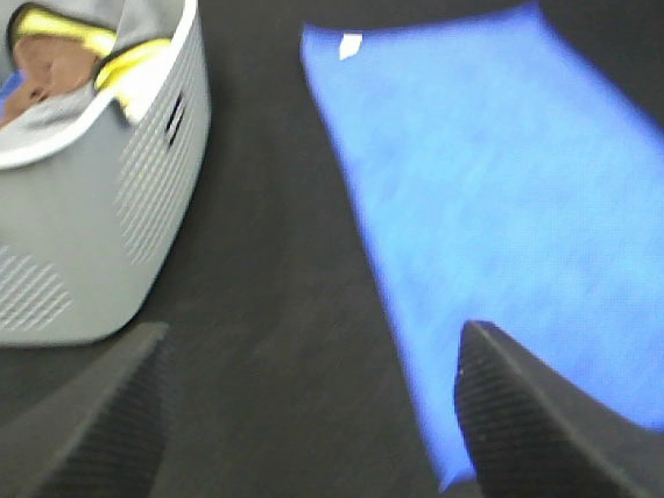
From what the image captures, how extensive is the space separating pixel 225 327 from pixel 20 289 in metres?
0.15

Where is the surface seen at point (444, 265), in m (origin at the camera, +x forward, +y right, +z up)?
(0.509, 0.098, -0.014)

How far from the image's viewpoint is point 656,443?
0.257 ft

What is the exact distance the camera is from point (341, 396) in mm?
427

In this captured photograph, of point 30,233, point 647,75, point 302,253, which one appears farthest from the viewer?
point 647,75

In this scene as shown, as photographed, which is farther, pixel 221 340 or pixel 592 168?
pixel 592 168

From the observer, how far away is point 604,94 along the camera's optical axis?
681mm

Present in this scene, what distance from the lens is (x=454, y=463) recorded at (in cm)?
39.9

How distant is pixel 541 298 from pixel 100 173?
14.01 inches

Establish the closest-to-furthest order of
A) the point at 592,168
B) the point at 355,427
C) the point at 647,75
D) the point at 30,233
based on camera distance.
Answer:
1. the point at 30,233
2. the point at 355,427
3. the point at 592,168
4. the point at 647,75

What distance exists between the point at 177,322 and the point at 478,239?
10.79 inches

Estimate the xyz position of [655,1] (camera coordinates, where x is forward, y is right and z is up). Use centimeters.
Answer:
(84.6, 47.4, 36.4)

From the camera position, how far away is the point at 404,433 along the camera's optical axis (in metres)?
0.41

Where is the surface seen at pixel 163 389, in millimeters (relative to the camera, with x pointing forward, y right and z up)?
(114, -33, -27)

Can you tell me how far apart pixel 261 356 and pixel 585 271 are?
286mm

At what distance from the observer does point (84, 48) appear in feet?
1.84

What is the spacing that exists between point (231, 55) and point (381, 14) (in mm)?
233

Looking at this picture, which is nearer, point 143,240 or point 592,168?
point 143,240

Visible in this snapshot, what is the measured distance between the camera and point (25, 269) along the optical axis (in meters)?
0.37

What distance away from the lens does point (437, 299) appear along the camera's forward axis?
48.5 centimetres

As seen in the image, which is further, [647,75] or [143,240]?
[647,75]

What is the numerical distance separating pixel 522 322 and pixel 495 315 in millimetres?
21

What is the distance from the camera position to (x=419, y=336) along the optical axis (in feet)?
1.52
